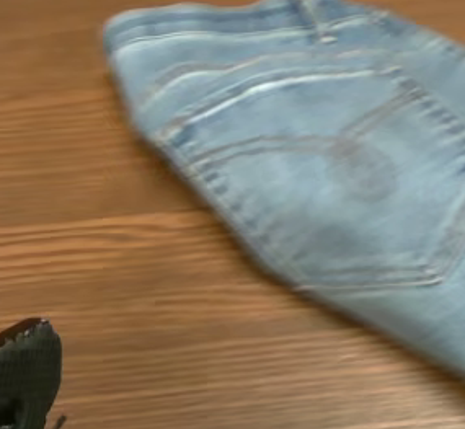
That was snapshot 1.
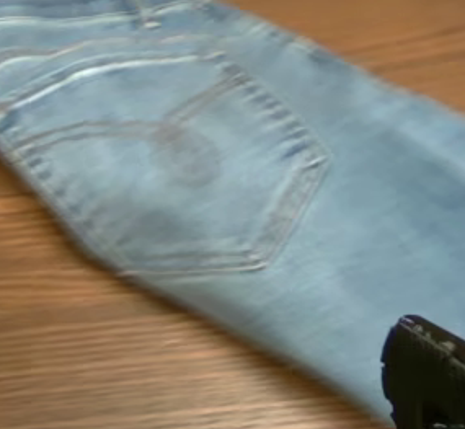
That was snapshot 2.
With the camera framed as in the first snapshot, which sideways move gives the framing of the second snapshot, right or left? Right.
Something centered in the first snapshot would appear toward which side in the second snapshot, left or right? Left.
